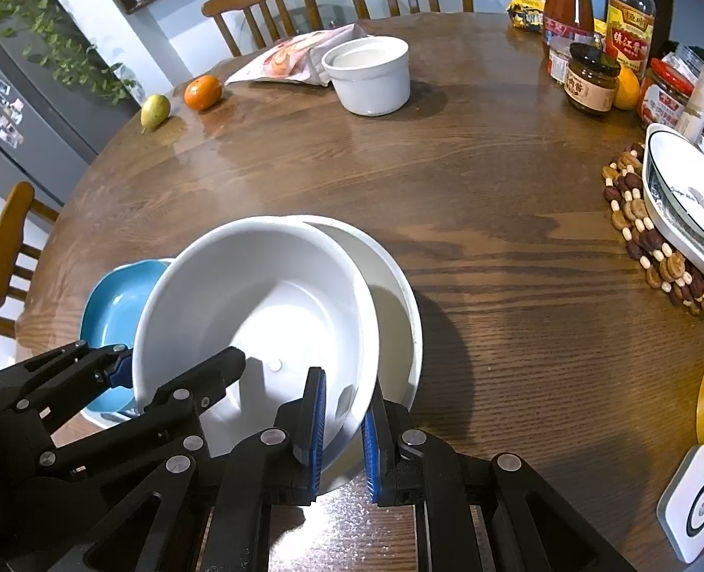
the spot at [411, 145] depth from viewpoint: 0.25 metres.
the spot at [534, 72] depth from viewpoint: 0.27 metres.
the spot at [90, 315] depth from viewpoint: 0.22 metres.
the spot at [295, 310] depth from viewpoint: 0.16 metres.
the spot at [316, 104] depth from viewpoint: 0.32 metres.
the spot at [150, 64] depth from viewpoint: 0.91 metres.
